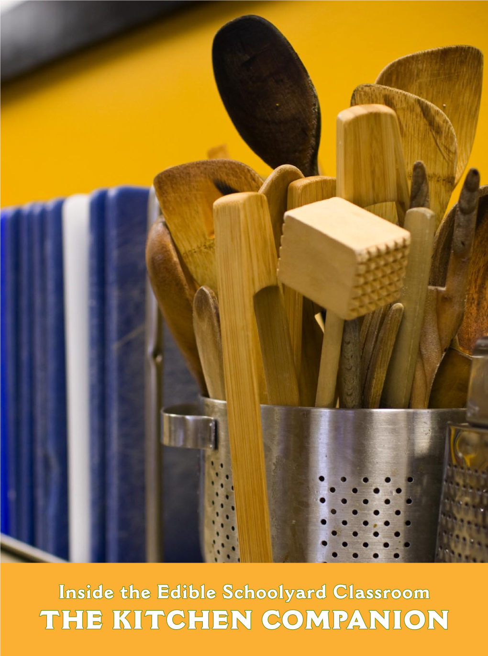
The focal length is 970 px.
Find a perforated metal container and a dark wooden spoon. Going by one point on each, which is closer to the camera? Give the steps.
Perforated metal container: at (326, 480), depth ≈ 55.0 cm
Dark wooden spoon: at (267, 93), depth ≈ 61.7 cm
Depths: 55.0 < 61.7
Closer to the camera: perforated metal container
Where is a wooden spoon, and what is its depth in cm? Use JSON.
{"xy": [447, 294], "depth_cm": 55.2}
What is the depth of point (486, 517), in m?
0.526
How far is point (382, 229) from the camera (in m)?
0.480
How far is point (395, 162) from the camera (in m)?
0.536
